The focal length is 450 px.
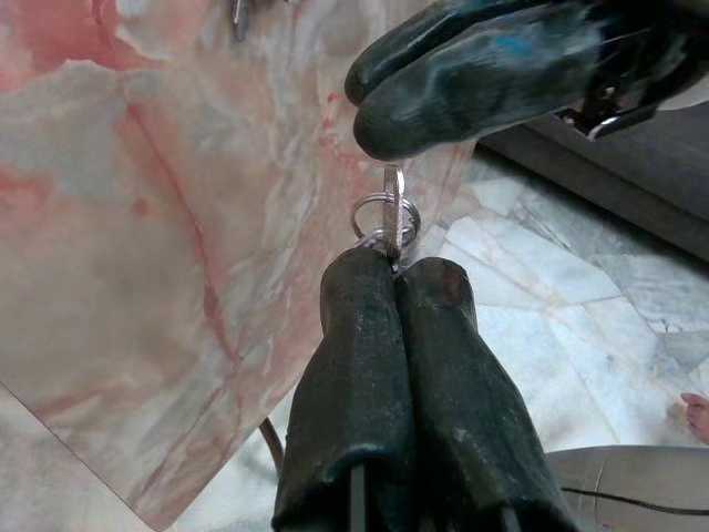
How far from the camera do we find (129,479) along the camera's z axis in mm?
375

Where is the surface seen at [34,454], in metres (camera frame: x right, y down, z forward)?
(-0.220, 0.128, 0.307)

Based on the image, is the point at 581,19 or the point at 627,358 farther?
the point at 627,358

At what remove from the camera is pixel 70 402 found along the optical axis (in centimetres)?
27.8

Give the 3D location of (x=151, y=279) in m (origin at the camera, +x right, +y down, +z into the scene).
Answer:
(-0.133, 0.008, 0.291)

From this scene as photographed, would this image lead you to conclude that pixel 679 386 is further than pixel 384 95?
Yes

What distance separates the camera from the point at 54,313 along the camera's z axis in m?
0.237

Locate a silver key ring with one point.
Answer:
(387, 216)

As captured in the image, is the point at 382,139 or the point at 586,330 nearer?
the point at 382,139

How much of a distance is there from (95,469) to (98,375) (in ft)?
0.301

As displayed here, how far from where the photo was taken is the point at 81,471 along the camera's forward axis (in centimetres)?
34.8

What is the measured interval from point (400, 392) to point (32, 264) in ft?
0.734

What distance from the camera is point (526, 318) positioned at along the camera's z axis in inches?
45.02

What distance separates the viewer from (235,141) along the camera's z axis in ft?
0.989

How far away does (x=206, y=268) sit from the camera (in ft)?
1.112

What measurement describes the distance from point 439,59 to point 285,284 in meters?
0.389

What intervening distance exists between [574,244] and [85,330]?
4.433 ft

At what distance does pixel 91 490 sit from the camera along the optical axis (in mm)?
379
